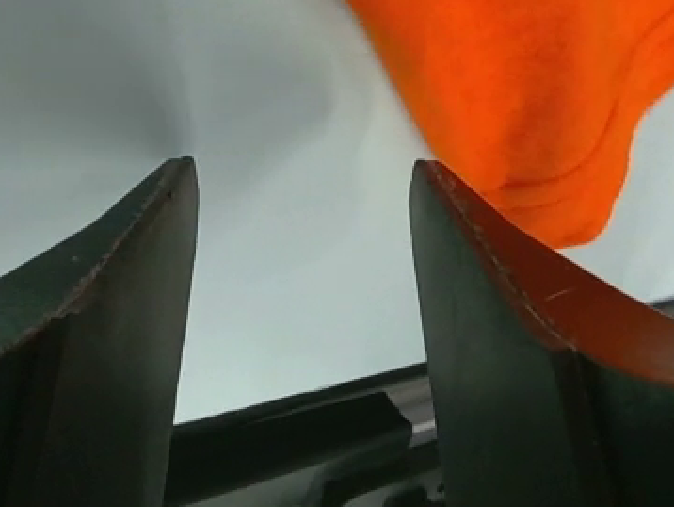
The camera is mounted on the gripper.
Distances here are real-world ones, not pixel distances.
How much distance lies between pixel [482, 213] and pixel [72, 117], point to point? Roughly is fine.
0.08 m
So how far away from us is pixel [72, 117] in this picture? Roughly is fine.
0.14 m
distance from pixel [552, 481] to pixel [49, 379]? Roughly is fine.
0.05 m
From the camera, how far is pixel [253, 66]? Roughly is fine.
0.16 m
